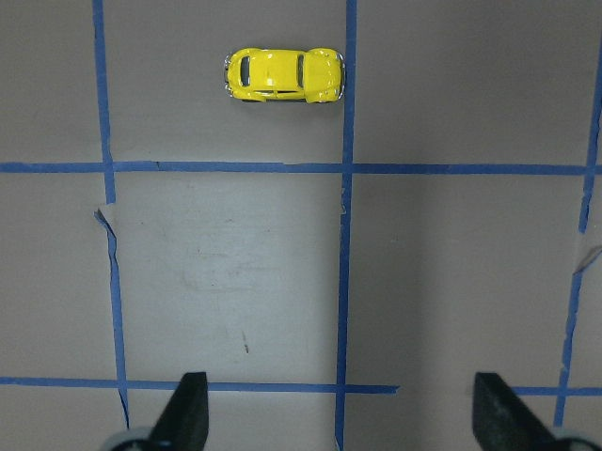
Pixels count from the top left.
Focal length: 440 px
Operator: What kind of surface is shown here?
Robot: It is a plain, flat greyish surface marked with a grid of blue lines that look like tape.
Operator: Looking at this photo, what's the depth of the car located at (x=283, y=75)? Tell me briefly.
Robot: About 39.4 cm.
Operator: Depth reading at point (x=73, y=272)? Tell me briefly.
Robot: Depth: 46.4 cm.
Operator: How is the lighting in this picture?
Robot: Somewhat dim, with soft shadows
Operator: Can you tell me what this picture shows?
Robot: A small yellow toy car sits on a grey surface divided by blue lines, with dark gripper fingertips visible at the bottom edge.
